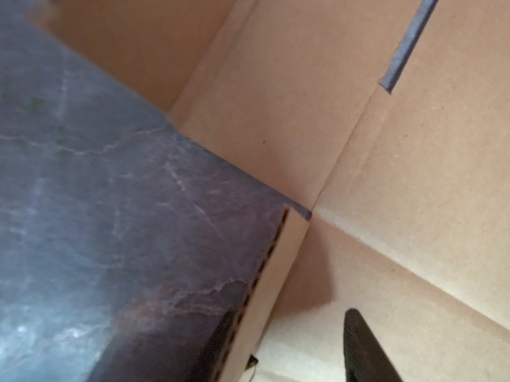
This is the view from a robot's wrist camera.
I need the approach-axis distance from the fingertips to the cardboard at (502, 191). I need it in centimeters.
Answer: 4.5 cm.
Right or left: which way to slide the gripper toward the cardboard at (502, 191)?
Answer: Right.
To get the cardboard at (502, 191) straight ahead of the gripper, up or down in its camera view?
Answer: Up.
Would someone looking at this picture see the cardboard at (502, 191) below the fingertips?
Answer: No.
